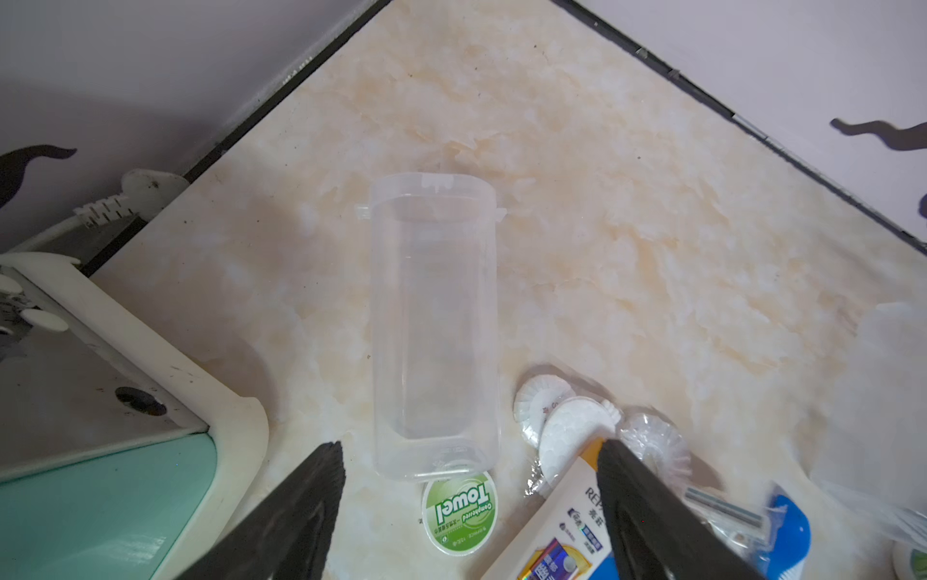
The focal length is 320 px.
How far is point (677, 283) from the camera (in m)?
0.269
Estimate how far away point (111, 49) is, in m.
0.201
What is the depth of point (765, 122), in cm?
35.1
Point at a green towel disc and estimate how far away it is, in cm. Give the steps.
Position in the image: (459, 509)
Edge pixels: (424, 522), (497, 510)
Size in the image = √((497 − 424)² + (522 − 510)²) = 74 px
Actual size ≈ 4.4 cm
Distance = focal length × actual size ÷ size in the image = 320 × 4.4 ÷ 74 = 19.0 cm
